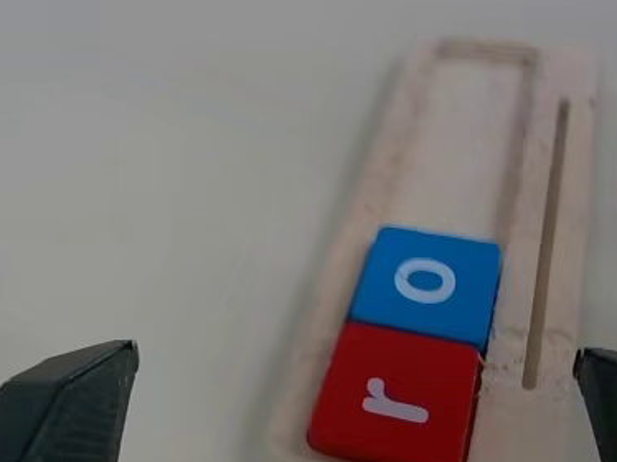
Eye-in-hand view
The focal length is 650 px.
<question>would the blue block be more than 2 inches across
Reply YES or NO.</question>
<answer>NO.</answer>
